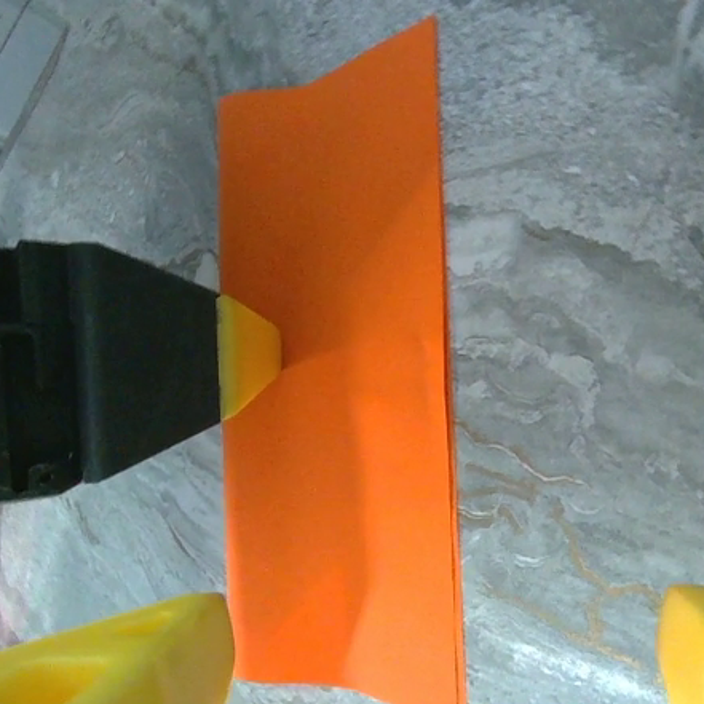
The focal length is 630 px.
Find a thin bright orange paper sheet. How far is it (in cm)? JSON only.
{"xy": [339, 458], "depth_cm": 19.9}
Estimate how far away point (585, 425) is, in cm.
14.5
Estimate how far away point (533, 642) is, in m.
0.154
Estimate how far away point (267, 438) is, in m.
0.223
